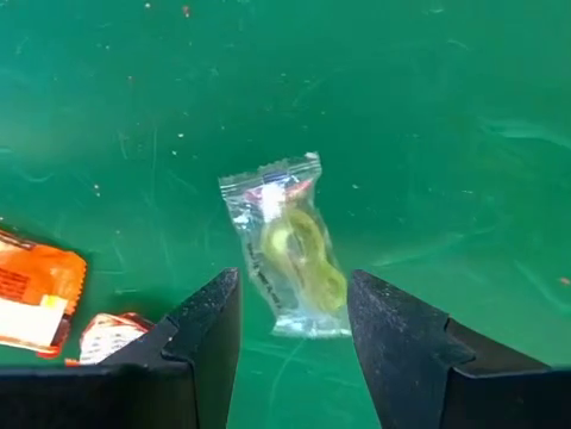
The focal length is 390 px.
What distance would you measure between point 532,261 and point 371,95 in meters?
0.09

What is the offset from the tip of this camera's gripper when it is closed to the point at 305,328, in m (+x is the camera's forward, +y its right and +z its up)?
(0.060, 0.006, -0.030)

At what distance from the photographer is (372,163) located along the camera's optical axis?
0.491 ft

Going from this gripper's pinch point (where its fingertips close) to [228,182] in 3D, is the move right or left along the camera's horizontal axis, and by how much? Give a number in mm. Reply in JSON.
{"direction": "left", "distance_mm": 26}

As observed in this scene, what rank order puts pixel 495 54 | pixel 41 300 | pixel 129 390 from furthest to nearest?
pixel 41 300
pixel 495 54
pixel 129 390

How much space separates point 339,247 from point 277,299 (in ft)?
0.11

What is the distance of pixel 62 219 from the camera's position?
16.2 cm

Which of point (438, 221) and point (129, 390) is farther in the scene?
point (438, 221)

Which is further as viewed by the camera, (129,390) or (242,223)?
(242,223)

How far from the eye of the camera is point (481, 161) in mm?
148

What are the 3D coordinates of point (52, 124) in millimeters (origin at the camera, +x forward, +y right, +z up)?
(151, -95, 37)

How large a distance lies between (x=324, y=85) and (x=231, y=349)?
9.9 cm

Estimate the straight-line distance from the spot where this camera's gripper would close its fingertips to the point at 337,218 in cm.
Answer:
5.3

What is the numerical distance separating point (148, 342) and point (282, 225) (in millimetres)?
95

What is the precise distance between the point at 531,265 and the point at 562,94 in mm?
64

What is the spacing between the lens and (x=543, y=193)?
0.15 metres

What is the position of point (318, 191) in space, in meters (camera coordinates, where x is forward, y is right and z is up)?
(0.154, 0.013, 0.009)

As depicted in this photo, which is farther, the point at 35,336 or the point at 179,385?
the point at 35,336

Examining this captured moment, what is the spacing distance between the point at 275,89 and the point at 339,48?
2.7 centimetres

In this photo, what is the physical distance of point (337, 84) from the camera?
143mm

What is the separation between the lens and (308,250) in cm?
15.7

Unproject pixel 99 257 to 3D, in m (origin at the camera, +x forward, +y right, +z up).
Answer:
(0.166, -0.083, -0.019)

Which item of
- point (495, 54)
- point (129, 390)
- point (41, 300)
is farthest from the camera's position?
point (41, 300)

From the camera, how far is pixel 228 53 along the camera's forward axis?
0.464 ft

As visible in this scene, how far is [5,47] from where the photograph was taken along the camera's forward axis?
0.14 m

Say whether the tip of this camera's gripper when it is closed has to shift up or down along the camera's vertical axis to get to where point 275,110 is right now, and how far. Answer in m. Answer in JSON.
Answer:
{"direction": "up", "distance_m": 0.059}

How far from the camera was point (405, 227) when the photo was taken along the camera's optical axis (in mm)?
156
